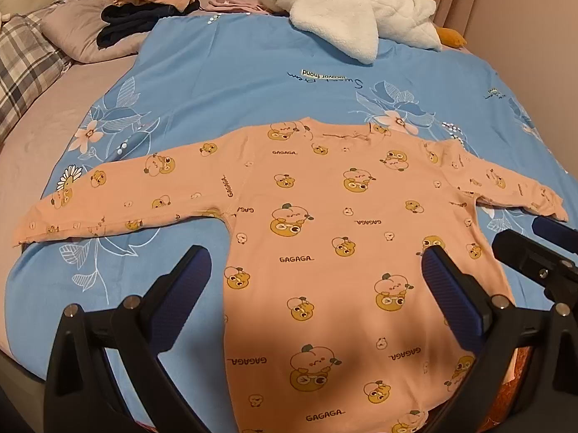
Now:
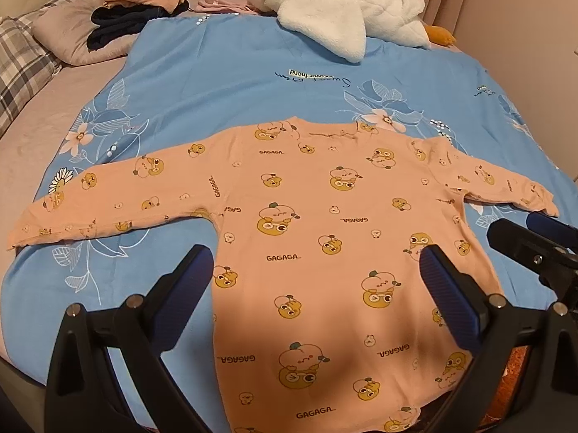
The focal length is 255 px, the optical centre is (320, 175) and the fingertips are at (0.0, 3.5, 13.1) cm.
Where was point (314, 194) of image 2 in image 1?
[327, 196]
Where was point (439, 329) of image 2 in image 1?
[449, 332]
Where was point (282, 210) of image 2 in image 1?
[295, 211]
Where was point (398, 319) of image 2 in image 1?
[410, 323]
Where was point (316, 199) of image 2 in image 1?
[329, 200]
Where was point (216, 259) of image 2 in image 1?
[228, 259]
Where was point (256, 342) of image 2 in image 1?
[267, 344]
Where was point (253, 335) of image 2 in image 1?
[264, 336]
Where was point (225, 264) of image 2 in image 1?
[237, 265]
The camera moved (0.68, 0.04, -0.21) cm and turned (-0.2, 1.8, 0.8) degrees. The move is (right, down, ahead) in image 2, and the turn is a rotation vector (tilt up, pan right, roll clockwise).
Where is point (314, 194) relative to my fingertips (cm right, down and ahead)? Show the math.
Match in image 1: (327, 196)
Lens distortion: small
Without the rotation = (327, 196) rotated by (0.2, -1.8, -0.8) degrees = (319, 195)
Disparity in x = 319 - 314 = 5 px, too small to triangulate
Depth by eye ≈ 32.1 cm
Right of the camera = (x - centre x) · depth / focal length = (314 - 320) · 32.1 / 255 = -0.8 cm
Down from the camera = (y - centre y) · depth / focal length = (194 - 175) · 32.1 / 255 = 2.4 cm
From the fingertips = (right, down, depth) - fingertips = (-0.8, 2.4, 32.1) - (0.0, 3.5, 13.1) = (-0.8, -1.1, 19.0) cm
Is that point where the fingertips would close? no
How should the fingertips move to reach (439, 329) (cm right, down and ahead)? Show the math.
Match in image 1: (449, 332)
Lens distortion: too large to triangulate
Depth by eye ≈ 22.0 cm
Right of the camera ≈ 13.0 cm
Down from the camera ≈ 16.9 cm
From the fingertips = (right, down, depth) - fingertips = (13.0, 16.9, 22.0) - (0.0, 3.5, 13.1) = (13.0, 13.4, 8.9) cm
Is that point where the fingertips would close? no
